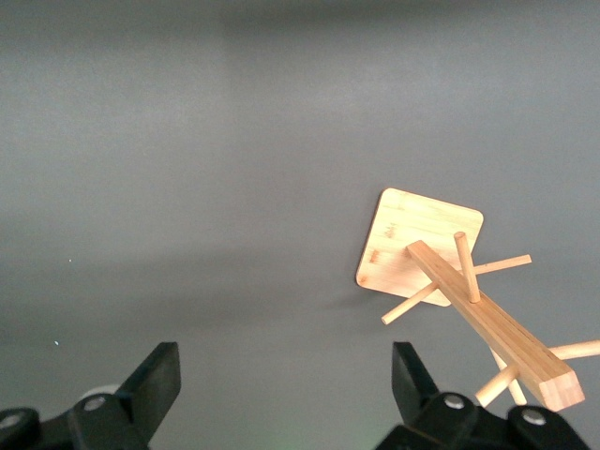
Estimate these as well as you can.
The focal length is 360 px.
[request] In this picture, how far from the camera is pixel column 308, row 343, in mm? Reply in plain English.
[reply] It's 607 millimetres away.
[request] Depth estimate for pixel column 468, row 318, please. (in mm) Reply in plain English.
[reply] Roughly 342 millimetres.
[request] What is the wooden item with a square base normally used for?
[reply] Hanging mugs or cups
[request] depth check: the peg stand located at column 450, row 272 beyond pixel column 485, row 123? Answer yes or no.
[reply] No
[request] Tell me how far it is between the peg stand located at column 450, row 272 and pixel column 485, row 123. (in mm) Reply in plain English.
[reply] About 251 millimetres.
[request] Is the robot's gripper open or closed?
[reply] Open
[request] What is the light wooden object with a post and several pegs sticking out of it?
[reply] It is a wooden mug tree.
